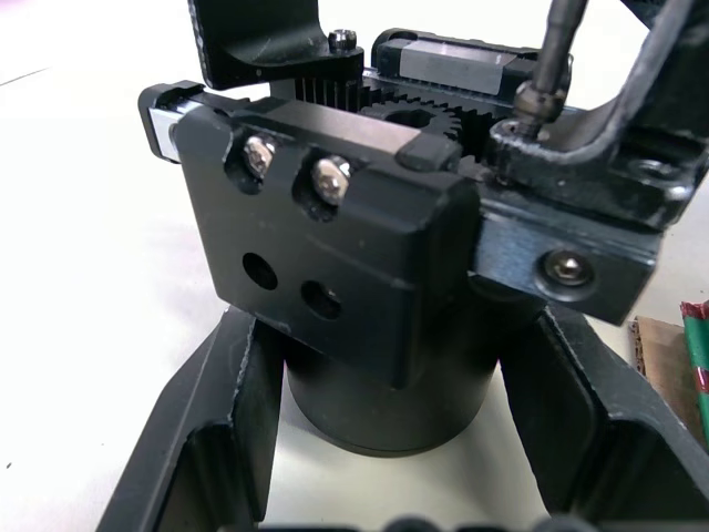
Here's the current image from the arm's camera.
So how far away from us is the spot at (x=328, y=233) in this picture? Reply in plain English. The range from the camera to the spot at (x=328, y=233) is 2.0 inches.
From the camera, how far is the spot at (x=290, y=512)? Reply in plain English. The spot at (x=290, y=512) lies at roughly 3.2 inches from the camera.
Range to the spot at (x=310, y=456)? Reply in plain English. The depth at the spot at (x=310, y=456) is 3.5 inches.
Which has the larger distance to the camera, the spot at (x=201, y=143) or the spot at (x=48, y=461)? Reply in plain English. Given the spot at (x=201, y=143) and the spot at (x=48, y=461), the farther one from the lens is the spot at (x=48, y=461).
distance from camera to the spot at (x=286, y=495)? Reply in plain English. As far as I can tell, the spot at (x=286, y=495) is 3.3 inches from the camera.
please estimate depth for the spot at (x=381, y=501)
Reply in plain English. In this image, the depth of the spot at (x=381, y=501) is roughly 3.3 inches.
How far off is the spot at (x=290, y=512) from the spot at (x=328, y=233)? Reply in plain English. The distance separating the spot at (x=328, y=233) and the spot at (x=290, y=512) is roughly 2.3 inches.
